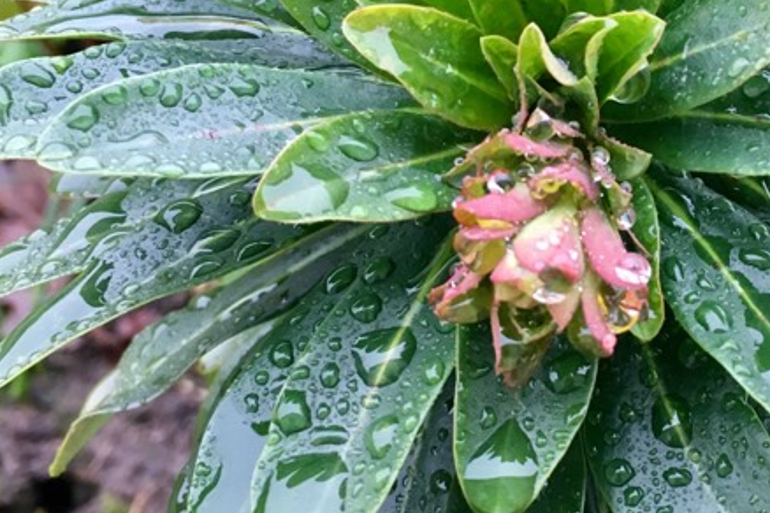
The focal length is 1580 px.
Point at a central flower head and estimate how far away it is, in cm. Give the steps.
Pixel: (544, 245)
Edge pixels: (530, 375), (533, 115)
Size in pixels = sqrt((533 - 530)^2 + (375 - 115)^2) = 260 px
Real size: about 3.6 cm
Distance = focal length * real size / size in pixels = 1580 * 3.6 / 260 = 21.9 cm
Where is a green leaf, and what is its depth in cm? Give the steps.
Pixel: (203, 120)
Edge pixels: (37, 148), (392, 92)
Size in pixels = sqrt((392 - 37)^2 + (148 - 92)^2) = 359 px
Real size: about 5.1 cm
Distance = focal length * real size / size in pixels = 1580 * 5.1 / 359 = 22.4 cm
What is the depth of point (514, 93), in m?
0.24
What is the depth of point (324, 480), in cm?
21.5
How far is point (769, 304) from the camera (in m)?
0.23
